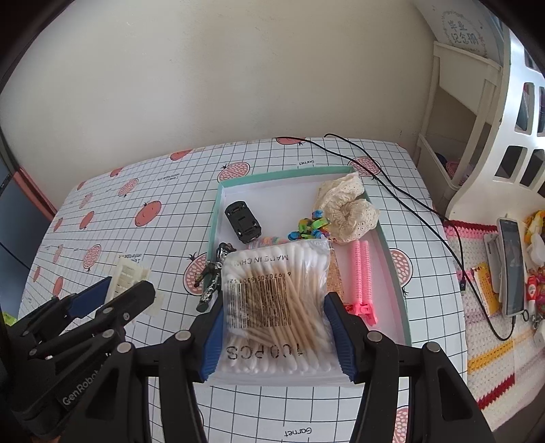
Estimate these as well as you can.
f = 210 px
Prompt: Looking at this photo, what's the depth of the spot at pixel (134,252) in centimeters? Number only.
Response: 33

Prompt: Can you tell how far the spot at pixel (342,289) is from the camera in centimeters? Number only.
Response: 22

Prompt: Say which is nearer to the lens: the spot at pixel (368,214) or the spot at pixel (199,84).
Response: spot at pixel (368,214)

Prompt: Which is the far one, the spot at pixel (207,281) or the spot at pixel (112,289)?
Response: spot at pixel (207,281)

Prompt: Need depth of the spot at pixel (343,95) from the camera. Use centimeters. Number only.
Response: 39

